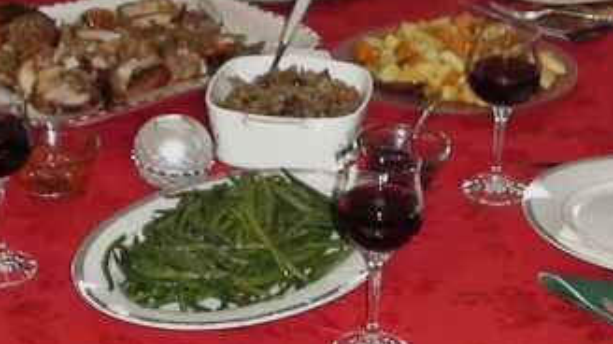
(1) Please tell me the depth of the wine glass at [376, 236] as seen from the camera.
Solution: The range from the camera to the wine glass at [376, 236] is 1.79 m.
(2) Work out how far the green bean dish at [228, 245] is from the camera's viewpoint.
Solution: The picture puts the green bean dish at [228, 245] at a depth of 1.91 m.
